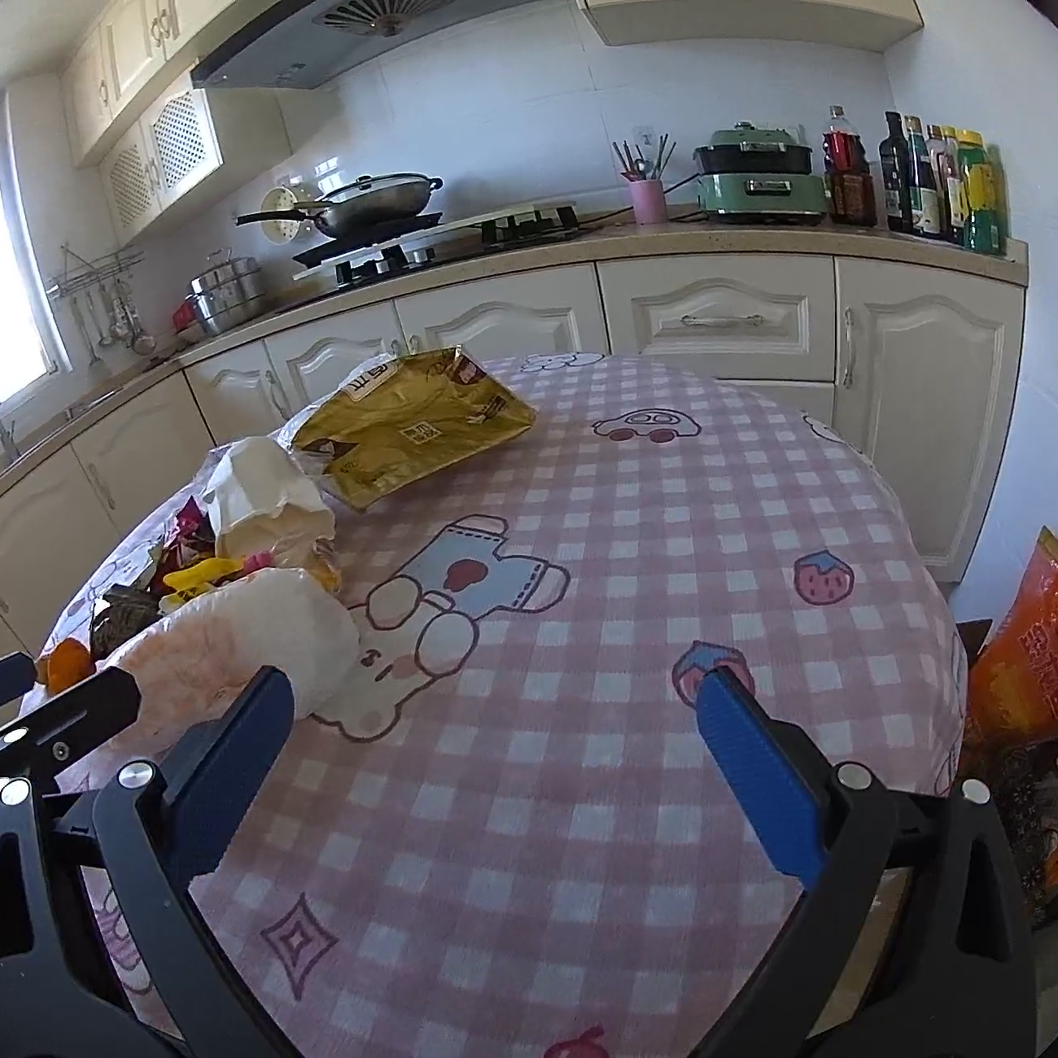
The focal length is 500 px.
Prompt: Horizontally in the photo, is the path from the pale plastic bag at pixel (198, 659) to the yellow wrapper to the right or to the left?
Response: Right

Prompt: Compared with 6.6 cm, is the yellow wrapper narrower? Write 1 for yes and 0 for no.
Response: 0

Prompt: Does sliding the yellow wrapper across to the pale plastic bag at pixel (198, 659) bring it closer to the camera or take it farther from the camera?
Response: Closer

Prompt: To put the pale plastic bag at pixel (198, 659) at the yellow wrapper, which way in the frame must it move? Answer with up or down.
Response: Up

